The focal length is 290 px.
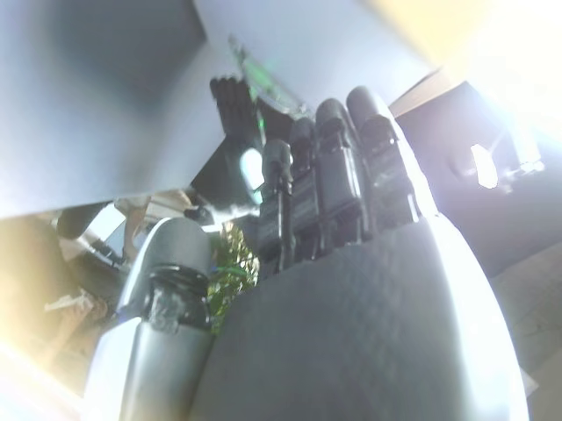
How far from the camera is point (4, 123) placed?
0.256 m

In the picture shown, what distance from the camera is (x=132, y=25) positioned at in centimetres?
29.2

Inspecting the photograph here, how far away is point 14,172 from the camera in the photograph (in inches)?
12.12

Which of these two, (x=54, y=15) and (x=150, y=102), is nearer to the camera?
(x=54, y=15)

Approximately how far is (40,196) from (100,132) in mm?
117

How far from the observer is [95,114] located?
1.143 ft

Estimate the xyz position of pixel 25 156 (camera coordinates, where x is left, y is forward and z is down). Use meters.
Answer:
(0.298, 0.307, -0.073)

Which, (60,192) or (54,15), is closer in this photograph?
(54,15)

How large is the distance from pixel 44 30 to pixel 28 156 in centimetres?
14.9

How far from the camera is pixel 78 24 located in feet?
0.806

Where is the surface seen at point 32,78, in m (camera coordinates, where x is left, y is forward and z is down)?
(0.236, 0.247, -0.128)

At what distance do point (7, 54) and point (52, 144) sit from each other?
131 mm

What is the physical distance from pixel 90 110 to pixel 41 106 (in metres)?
0.063

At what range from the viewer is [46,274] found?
2.016m

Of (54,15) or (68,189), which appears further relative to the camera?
(68,189)

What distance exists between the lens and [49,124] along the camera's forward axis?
0.985 feet

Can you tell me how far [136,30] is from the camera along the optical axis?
0.302 m

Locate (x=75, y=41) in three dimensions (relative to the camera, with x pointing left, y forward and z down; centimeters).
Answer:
(20.4, 25.5, -16.6)

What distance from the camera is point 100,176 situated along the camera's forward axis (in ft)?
1.519

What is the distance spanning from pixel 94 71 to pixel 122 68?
3.6 cm

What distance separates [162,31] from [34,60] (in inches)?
5.63
